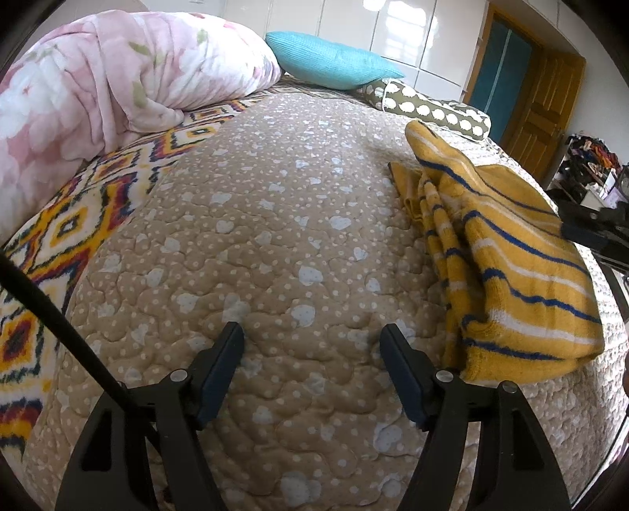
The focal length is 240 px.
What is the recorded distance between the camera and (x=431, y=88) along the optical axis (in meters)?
1.456

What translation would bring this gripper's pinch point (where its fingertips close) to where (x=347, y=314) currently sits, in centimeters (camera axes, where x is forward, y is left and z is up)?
(0.0, -1.9, 0.7)

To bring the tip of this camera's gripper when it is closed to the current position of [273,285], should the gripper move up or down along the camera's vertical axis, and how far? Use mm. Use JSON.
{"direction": "up", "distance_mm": 23}

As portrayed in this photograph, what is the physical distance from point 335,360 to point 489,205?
14.0cm

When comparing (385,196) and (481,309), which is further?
(385,196)

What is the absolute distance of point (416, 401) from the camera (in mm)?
67

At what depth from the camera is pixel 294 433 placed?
0.277 ft

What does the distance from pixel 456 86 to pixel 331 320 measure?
2.344 m

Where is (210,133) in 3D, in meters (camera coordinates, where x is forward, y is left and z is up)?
(0.295, 0.149, 0.191)

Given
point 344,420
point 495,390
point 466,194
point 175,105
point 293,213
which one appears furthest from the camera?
point 175,105

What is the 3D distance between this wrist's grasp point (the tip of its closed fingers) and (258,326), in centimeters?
3.0

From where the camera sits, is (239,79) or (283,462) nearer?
(283,462)

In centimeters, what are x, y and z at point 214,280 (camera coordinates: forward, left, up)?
(13.1, 5.7, -0.9)

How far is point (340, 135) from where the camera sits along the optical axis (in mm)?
327

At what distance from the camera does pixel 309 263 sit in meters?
0.151

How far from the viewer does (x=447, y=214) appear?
0.145 m

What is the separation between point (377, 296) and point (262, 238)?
0.083 metres

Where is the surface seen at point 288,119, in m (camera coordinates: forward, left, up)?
(0.349, 0.040, 0.240)

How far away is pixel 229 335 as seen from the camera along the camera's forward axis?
98mm

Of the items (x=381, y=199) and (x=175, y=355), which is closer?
(x=175, y=355)

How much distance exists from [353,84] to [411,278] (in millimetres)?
716

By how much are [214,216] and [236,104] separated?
441mm

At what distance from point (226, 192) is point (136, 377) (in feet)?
0.505

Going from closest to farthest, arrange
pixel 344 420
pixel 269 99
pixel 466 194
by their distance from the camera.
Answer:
pixel 344 420, pixel 466 194, pixel 269 99

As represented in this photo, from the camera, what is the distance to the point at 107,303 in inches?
4.11

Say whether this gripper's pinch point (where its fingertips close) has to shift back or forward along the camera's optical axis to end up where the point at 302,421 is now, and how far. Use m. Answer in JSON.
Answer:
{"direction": "back", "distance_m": 0.042}

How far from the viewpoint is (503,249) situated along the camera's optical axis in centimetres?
10.8
